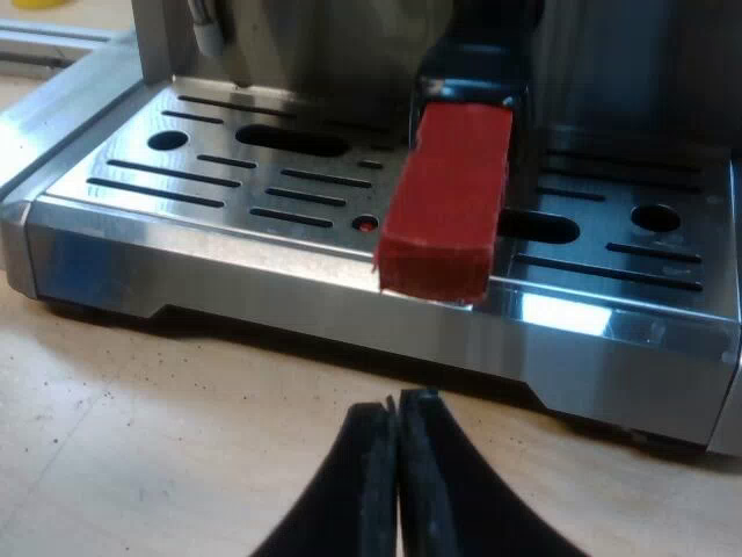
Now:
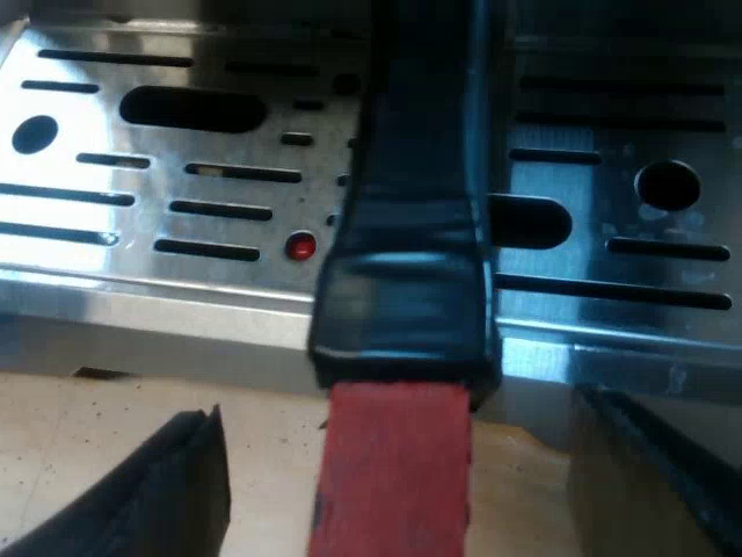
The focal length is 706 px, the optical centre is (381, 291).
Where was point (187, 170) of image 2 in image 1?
[282, 172]
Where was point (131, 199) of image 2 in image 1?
[237, 183]
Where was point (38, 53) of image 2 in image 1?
[178, 97]
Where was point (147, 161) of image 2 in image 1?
[253, 165]
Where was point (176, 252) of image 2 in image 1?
[267, 217]
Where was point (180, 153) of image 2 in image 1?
[278, 163]
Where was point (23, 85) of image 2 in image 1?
[163, 113]
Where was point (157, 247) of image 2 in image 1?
[252, 212]
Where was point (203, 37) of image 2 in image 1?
[305, 103]
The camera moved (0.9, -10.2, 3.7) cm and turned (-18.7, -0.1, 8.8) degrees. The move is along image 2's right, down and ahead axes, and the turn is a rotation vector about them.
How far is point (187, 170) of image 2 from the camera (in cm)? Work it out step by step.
In image 1: (282, 172)
Lens distortion: small
Corrected for the turn = (282, 172) rotated by (18.7, 0.1, -8.8) degrees = (234, -68)
Shift in y = -68 − 170 = -238 px
Pixels from centre = -68 − 291 = -359 px
Depth = (focal length × move down − pixels from centre × move ahead) / shift = (706 × (-10.2) − (-359) × 3.7) / (-238) = (-7201.2 − (-1328.3)) / (-238) = -5872.9 / (-238) = 24.7 cm
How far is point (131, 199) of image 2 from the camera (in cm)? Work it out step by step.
In image 1: (237, 183)
Lens distortion: small
Corrected for the turn = (237, 183) rotated by (18.7, 0.1, -8.8) degrees = (188, -46)
Shift in y = -46 − 199 = -245 px
Pixels from centre = -46 − 291 = -337 px
Depth = (focal length × move down − pixels from centre × move ahead) / shift = (706 × (-10.2) − (-337) × 3.7) / (-245) = (-7201.2 − (-1246.9)) / (-245) = -5954.3 / (-245) = 24.3 cm
